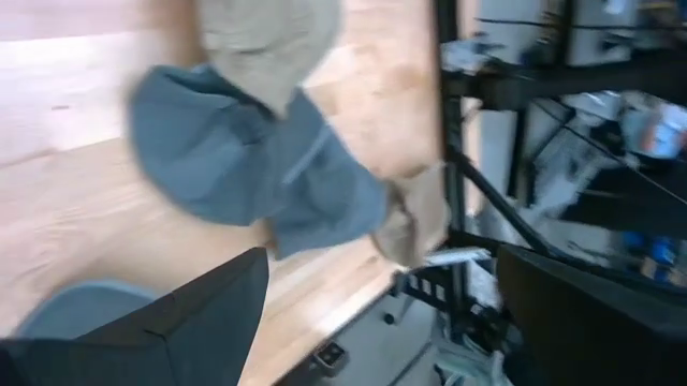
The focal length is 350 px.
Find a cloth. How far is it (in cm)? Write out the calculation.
Position in the image: (411, 234)
Opposite edges: (400, 263), (430, 166)
Size in the image = √((430 - 400)² + (263 - 166)²) = 102 px
Physical size ≈ 20.8 cm
Distance = focal length · physical size / size in the image = 350 · 20.8 / 102 = 71.4 cm
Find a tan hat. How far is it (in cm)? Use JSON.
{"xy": [268, 36], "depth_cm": 38.4}
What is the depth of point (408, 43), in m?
0.636
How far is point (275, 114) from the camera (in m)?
0.419
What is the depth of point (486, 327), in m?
0.896
